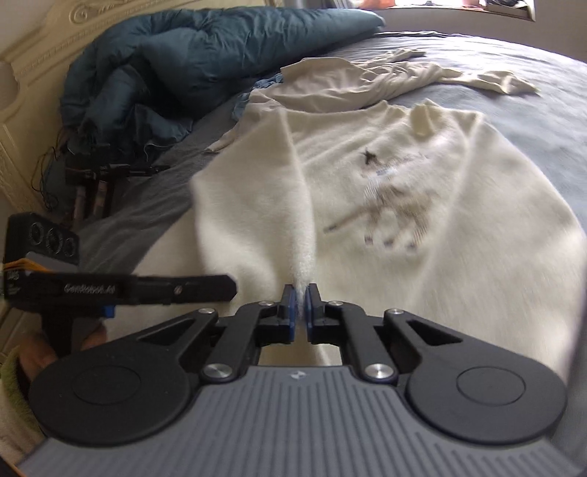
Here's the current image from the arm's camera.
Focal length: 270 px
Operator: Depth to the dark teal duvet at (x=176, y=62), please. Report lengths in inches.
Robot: about 23.9 inches
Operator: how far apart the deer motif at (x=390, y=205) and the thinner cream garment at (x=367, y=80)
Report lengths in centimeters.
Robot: about 38.0 centimeters
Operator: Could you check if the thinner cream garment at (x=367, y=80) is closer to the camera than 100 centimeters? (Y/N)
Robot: Y
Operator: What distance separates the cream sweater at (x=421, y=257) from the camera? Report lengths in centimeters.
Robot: about 21.1 centimeters
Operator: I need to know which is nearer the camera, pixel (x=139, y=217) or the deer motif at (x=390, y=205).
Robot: the deer motif at (x=390, y=205)
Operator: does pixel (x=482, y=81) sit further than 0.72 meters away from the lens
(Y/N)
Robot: N
